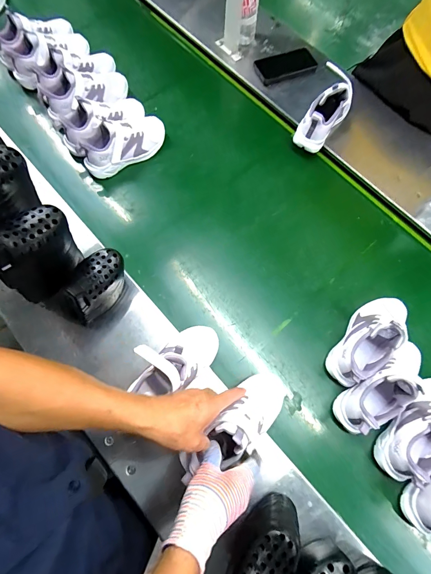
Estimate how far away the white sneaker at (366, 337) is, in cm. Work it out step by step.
Edges: (402, 302), (333, 378)
Physical size across the line of sight ≈ 19.7 cm
Size in the image = √((402 - 333)² + (378 - 302)²) = 103 px
Focal length ≈ 300 px
Distance = focal length × physical size / size in the image = 300 × 19.7 / 103 = 57.4 cm
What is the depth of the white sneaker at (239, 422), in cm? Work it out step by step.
Edges: (278, 377), (185, 485)
Physical size across the line of sight ≈ 23.3 cm
Size in the image = √((278 - 185)² + (485 - 377)²) = 143 px
Distance = focal length × physical size / size in the image = 300 × 23.3 / 143 = 48.9 cm
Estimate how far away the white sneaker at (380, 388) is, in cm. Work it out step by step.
Edges: (337, 421), (420, 355)
Physical size across the line of sight ≈ 19.2 cm
Size in the image = √((420 - 337)² + (421 - 355)²) = 106 px
Distance = focal length × physical size / size in the image = 300 × 19.2 / 106 = 54.3 cm
